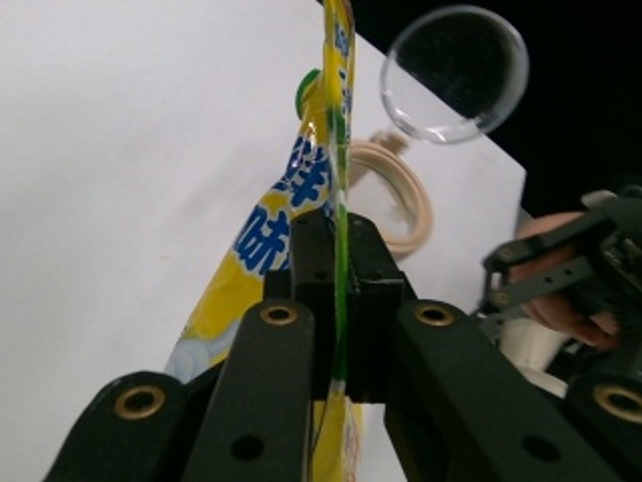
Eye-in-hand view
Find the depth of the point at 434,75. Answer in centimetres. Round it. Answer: 27 centimetres
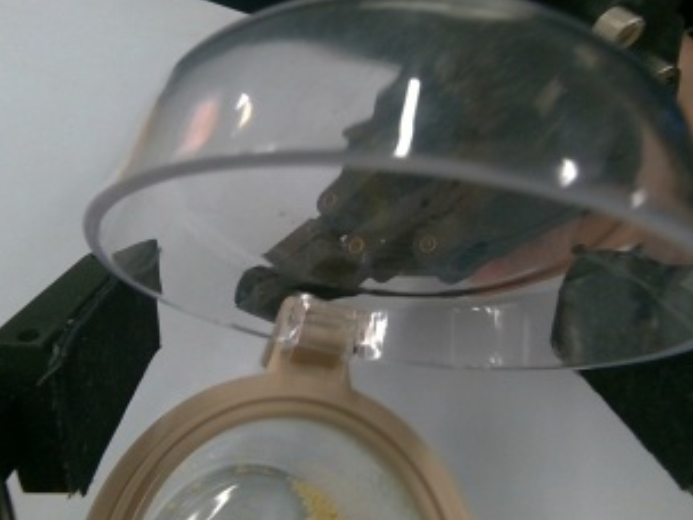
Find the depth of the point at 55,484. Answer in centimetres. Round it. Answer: 7 centimetres
